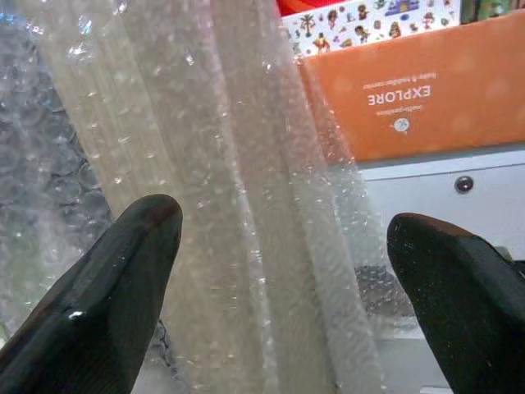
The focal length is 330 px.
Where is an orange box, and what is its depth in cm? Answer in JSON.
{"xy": [444, 90], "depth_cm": 37.0}
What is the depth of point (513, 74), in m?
0.35
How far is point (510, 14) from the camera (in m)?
0.33
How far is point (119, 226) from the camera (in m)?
0.07
